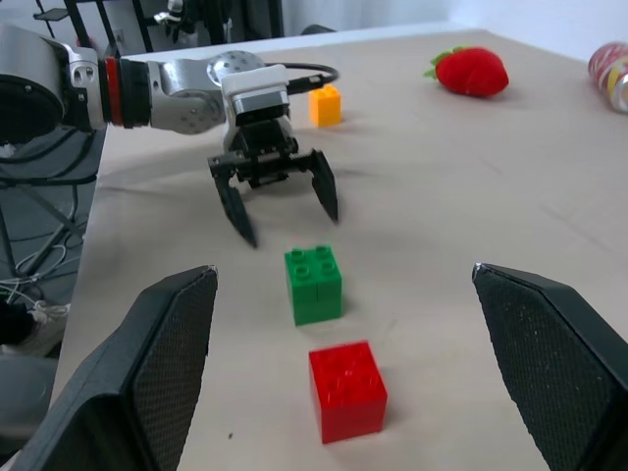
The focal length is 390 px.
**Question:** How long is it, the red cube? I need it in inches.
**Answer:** 1.7

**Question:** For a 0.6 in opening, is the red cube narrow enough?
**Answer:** no

